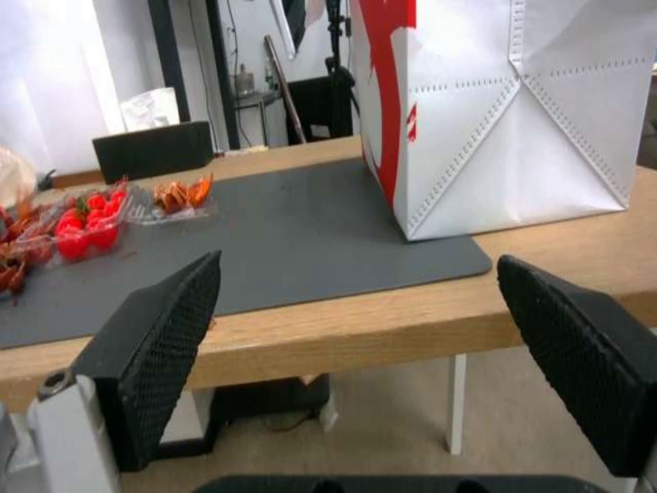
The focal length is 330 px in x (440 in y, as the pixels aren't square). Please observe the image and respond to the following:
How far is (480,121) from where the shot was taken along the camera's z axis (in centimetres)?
27.2

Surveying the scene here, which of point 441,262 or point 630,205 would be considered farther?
point 630,205

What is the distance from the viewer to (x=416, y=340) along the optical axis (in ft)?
0.703

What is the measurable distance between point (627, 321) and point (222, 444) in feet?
4.202

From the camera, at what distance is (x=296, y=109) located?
2729 mm

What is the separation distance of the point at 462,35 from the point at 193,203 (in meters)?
0.384

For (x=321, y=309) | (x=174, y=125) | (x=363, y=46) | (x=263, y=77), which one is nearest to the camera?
(x=321, y=309)

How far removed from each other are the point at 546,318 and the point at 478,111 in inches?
8.24

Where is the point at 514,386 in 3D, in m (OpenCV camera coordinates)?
(0.676, 0.384, 1.216)

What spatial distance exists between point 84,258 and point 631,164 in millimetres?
548

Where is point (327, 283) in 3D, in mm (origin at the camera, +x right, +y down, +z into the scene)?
(-2, 21, 266)

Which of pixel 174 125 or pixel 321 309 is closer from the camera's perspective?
pixel 321 309

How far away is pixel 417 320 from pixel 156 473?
1.212 metres

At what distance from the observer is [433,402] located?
120.1 centimetres

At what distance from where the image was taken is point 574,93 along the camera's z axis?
0.880 feet

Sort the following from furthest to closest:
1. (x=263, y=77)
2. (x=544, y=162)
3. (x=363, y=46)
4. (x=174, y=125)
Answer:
(x=263, y=77) → (x=174, y=125) → (x=363, y=46) → (x=544, y=162)

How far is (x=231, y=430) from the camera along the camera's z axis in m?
1.202

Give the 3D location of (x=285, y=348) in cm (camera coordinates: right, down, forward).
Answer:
(-2.9, 5.0, 21.7)

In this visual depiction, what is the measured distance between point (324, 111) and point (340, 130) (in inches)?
20.64

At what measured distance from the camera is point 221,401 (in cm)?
127.2

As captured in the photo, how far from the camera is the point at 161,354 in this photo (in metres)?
0.081

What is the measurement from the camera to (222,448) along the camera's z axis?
45.29 inches

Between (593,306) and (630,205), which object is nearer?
(593,306)
